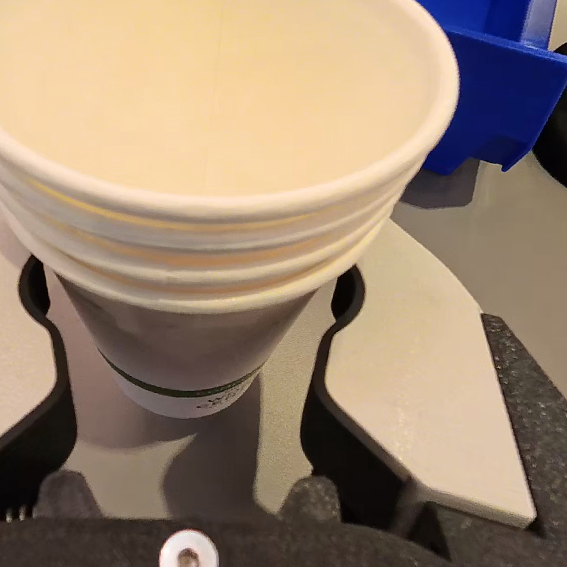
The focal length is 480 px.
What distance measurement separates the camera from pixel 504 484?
7.1 centimetres

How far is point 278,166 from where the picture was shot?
0.13 metres

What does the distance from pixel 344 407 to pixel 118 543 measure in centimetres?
3.7

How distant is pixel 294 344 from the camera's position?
0.811ft

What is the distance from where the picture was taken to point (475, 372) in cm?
8.6

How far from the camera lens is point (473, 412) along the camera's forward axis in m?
0.08

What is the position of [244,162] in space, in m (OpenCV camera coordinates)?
(-0.012, -0.035, 0.132)

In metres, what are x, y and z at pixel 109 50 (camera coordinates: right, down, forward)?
(-0.043, -0.058, 0.107)

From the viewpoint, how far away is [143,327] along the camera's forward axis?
0.09m

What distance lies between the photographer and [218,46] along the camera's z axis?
0.12m

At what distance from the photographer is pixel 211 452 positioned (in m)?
0.22

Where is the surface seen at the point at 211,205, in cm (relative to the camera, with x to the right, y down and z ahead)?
(-1.0, -1.0, 6.0)

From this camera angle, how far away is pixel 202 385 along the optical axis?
12.9cm
